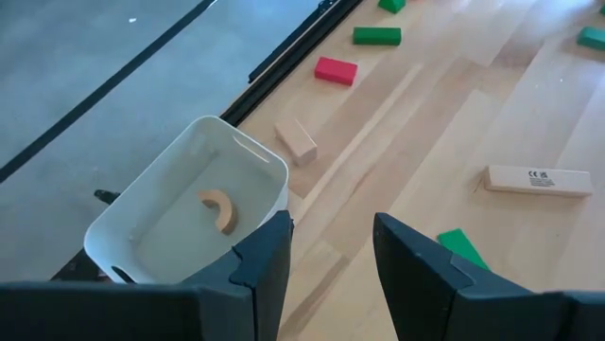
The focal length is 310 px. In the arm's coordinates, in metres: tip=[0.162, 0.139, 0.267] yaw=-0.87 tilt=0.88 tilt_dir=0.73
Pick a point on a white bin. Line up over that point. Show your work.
White bin: pixel (154, 237)
Spot straight below the gripper: (324, 314)
Offset right in the image: about -0.214 m
Offset up in the image: about 0.089 m
Image right, in the arm's axes = (cos(yaw), sin(yaw)) = (cos(-0.87), sin(-0.87)) = (0.645, -0.764)
Image up, in the arm's axes = (-sin(yaw), cos(yaw)) = (0.764, 0.645)
Move = offset right * image right + offset up * image up = -0.214 * (0.645, -0.764) + 0.089 * (0.764, 0.645) = (-0.070, 0.221) m
Goal = tip + move = (0.162, 0.139) + (-0.070, 0.221) = (0.092, 0.360) m
Distance to move = sqrt((-0.070)^2 + 0.221^2) = 0.232 m
Already lined up (within 0.02 m)? 0.232 >= 0.02, so no
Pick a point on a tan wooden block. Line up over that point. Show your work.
Tan wooden block: pixel (507, 178)
Spot straight below the gripper: (324, 314)
Offset right in the image: about 0.235 m
Offset up in the image: about 0.153 m
Image right, in the arm's axes = (cos(yaw), sin(yaw)) = (cos(-0.87), sin(-0.87)) = (0.645, -0.764)
Image up, in the arm's axes = (-sin(yaw), cos(yaw)) = (0.764, 0.645)
Move = offset right * image right + offset up * image up = 0.235 * (0.645, -0.764) + 0.153 * (0.764, 0.645) = (0.268, -0.081) m
Goal = tip + move = (0.162, 0.139) + (0.268, -0.081) = (0.430, 0.058) m
Distance to move = sqrt(0.268^2 + (-0.081)^2) = 0.280 m
Already lined up (within 0.02 m)? 0.280 >= 0.02, so no
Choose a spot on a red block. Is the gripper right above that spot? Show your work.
Red block: pixel (335, 70)
Spot straight below the gripper: (324, 314)
Offset right in the image: about 0.025 m
Offset up in the image: about 0.335 m
Image right, in the arm's axes = (cos(yaw), sin(yaw)) = (cos(-0.87), sin(-0.87)) = (0.645, -0.764)
Image up, in the arm's axes = (-sin(yaw), cos(yaw)) = (0.764, 0.645)
Move = offset right * image right + offset up * image up = 0.025 * (0.645, -0.764) + 0.335 * (0.764, 0.645) = (0.272, 0.197) m
Goal = tip + move = (0.162, 0.139) + (0.272, 0.197) = (0.434, 0.336) m
Distance to move = sqrt(0.272^2 + 0.197^2) = 0.336 m
Lined up (within 0.02 m)? 0.336 >= 0.02, so no
